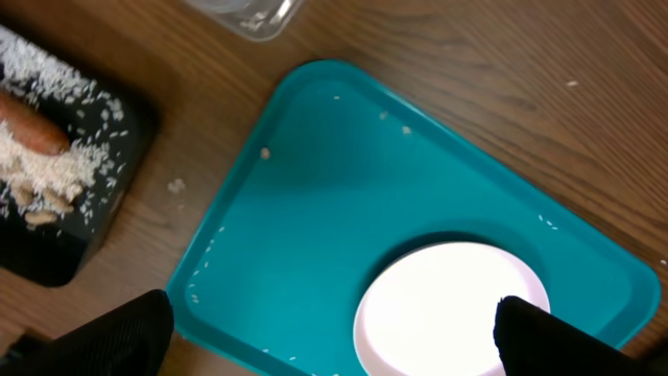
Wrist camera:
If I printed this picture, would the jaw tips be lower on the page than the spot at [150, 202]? yes
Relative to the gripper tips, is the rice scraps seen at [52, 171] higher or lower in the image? higher
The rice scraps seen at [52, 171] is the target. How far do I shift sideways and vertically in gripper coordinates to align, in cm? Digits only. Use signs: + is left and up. 24.4, -4.2
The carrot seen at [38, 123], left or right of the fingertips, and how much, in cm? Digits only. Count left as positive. 23.8
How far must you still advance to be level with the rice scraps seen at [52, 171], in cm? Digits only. 19.6
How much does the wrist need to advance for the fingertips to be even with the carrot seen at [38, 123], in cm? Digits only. 19.3
